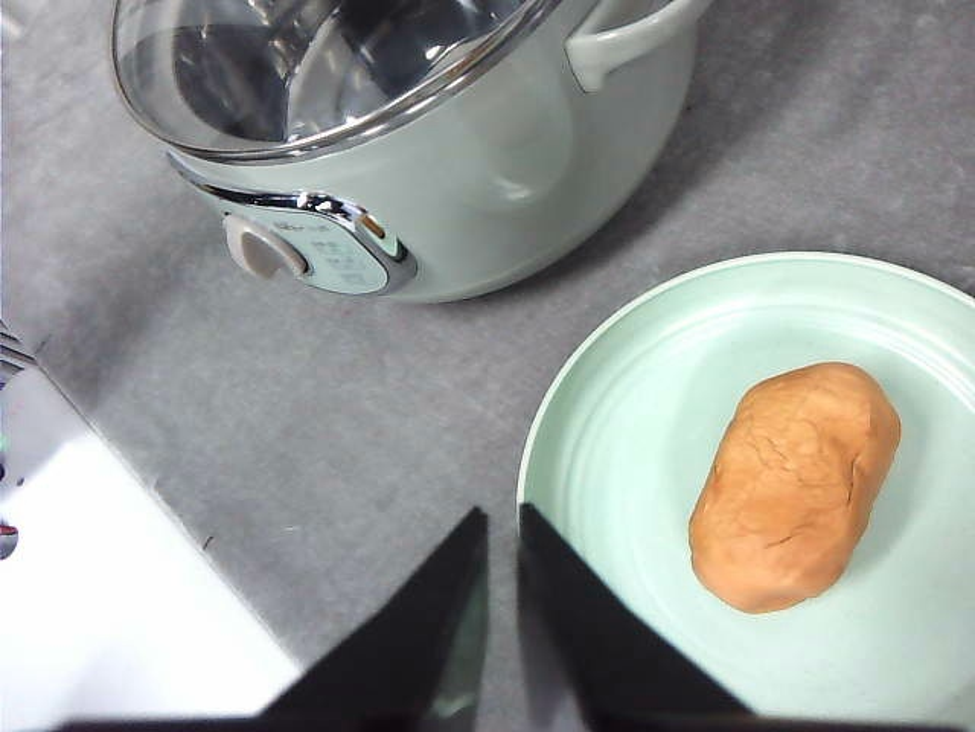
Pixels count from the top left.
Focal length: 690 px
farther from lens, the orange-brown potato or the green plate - The green plate.
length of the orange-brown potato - 3.5 inches.
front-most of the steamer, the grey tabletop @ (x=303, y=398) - The steamer.
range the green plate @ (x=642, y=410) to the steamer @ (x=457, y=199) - 4.7 inches.
